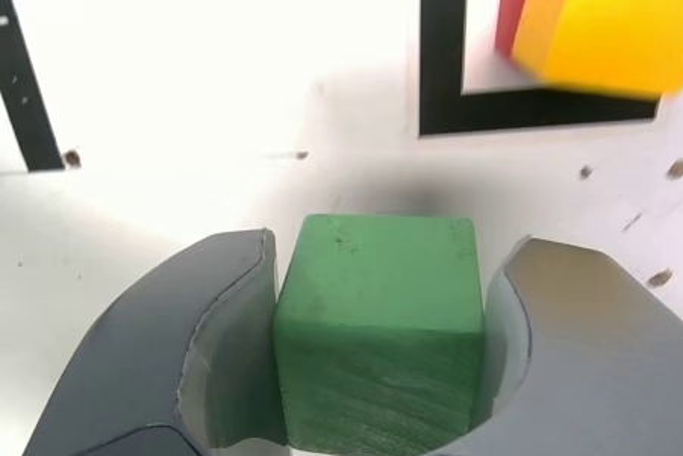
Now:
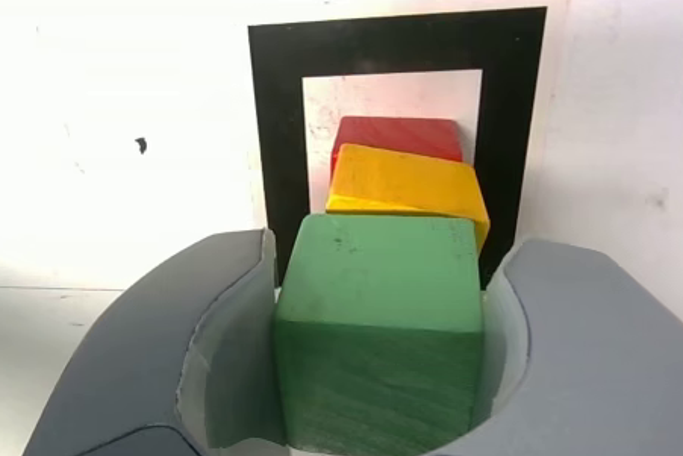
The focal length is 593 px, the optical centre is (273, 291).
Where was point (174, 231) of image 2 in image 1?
[322, 84]
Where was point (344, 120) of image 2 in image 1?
out of view
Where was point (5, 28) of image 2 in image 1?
out of view
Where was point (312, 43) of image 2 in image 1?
out of view
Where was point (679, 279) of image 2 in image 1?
out of view
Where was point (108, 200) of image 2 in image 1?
[255, 55]
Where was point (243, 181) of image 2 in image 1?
[399, 21]
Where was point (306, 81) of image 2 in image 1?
out of view
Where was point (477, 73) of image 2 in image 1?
out of view
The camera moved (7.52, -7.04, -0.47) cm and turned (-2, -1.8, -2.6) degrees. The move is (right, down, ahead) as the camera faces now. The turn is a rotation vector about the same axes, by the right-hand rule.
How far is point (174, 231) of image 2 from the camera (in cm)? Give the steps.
Same point in image 1: (322, 84)
Lens distortion: small
Corrected for the turn = (322, 84) rotated by (2, 1.8, 2.6) degrees = (352, 63)
Parallax in x = 352 - 174 = 178 px
Pixels from centre = 352 - 273 = 79 px
Depth = (focal length · move right - pixels from centre · move ahead) / parallax = (593 · 7.52 - 79 · (-0.47)) / 178 = (4459.36 - (-37.13)) / 178 = 4496.49 / 178 = 25.3 cm
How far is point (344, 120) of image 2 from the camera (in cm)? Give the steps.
Same point in image 1: out of view, so can't triangulate
Depth ≈ 21.5 cm
